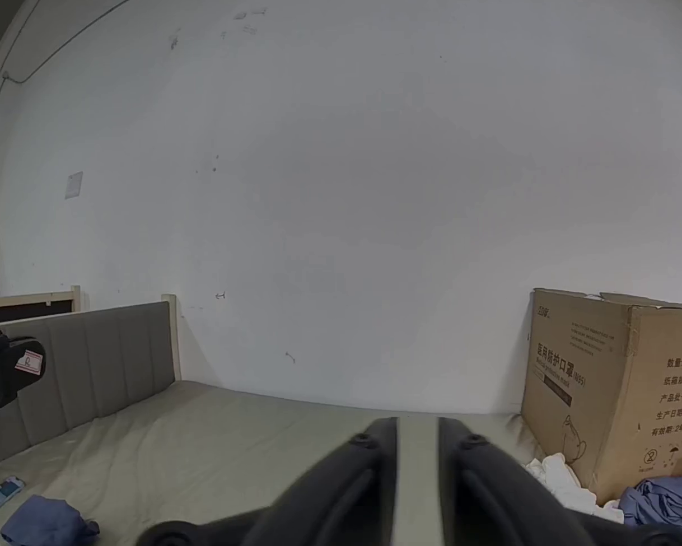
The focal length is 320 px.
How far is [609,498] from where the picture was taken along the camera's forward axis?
0.409 metres

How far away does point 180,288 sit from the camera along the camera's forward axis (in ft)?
4.554

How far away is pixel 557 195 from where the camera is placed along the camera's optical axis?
0.996 metres

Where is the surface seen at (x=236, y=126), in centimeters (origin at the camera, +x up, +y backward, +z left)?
(65.1, -132.7, 49.7)

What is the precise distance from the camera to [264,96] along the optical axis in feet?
4.260

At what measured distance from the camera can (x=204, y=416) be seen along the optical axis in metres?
1.011

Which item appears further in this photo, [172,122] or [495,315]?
[172,122]

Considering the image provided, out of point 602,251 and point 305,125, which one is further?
point 305,125

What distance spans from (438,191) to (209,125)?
43.39 inches

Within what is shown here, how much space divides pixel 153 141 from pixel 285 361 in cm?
132.8

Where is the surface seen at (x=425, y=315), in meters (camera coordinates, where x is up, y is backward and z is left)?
(-0.156, -1.126, -0.308)

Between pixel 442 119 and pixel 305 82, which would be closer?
pixel 442 119

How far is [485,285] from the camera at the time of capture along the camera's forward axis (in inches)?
42.20

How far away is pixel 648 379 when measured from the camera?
0.402 metres

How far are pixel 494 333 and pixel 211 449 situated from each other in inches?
40.75

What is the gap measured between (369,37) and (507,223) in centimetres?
102.3

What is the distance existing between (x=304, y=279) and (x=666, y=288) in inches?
61.47

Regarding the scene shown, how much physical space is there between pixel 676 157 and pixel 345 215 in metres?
1.566

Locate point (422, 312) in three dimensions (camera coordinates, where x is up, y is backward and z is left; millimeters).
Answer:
(-143, -1128, -295)

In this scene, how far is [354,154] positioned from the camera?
1194 mm

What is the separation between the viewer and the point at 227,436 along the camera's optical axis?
2.913 feet
